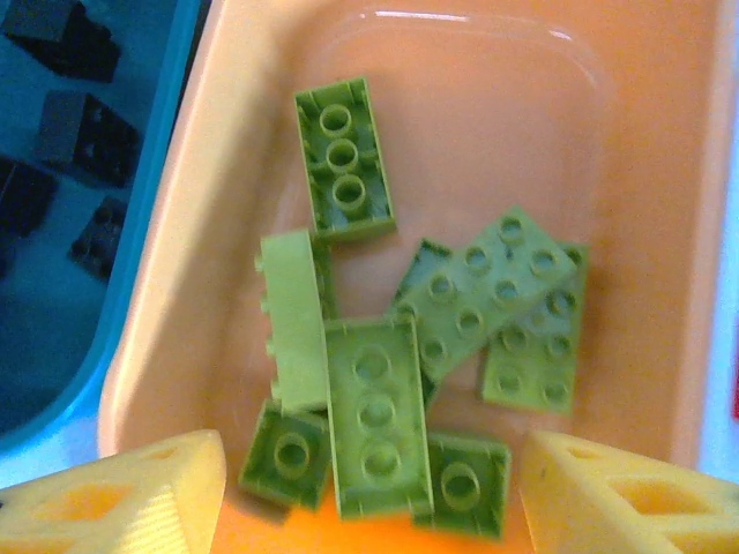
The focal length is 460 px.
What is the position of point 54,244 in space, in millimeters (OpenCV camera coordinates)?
(-149, -18, 213)

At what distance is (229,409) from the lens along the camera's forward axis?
0.618 ft

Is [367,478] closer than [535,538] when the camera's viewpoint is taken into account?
No

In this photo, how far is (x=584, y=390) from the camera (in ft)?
0.55

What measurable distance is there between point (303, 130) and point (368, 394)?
10.8cm

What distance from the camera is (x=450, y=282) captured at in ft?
0.52

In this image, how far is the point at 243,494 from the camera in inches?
6.53

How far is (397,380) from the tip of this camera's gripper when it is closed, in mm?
60

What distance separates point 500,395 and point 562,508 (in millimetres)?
90

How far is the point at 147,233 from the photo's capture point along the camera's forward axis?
0.461 ft

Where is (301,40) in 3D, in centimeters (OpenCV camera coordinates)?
(-3.0, -10.8, 20.3)

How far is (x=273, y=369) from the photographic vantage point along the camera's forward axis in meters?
0.19

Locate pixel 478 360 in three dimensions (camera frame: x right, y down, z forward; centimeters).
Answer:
(4.4, 3.2, 18.4)

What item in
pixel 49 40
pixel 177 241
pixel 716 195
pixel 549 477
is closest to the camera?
pixel 549 477

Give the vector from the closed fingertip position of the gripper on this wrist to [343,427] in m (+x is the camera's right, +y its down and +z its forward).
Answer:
(-0.010, 0.014, 0.061)

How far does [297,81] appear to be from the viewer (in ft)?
0.68

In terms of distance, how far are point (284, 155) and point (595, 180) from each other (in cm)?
13.4

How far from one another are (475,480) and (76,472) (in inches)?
4.90

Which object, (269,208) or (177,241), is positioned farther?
(269,208)

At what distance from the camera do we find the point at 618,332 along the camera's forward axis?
15.5 centimetres

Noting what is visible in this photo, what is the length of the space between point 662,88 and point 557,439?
137 mm

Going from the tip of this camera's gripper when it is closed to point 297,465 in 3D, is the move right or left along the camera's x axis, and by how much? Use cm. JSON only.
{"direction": "left", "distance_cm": 2.7}

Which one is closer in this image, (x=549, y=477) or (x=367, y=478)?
(x=549, y=477)

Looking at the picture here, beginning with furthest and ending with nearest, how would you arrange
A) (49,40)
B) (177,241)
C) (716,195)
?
1. (49,40)
2. (177,241)
3. (716,195)

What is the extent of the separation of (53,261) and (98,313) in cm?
3.6

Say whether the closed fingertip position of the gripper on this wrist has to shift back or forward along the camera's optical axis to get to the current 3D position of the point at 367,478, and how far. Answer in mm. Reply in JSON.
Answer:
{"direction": "forward", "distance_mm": 56}

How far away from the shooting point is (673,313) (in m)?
0.13
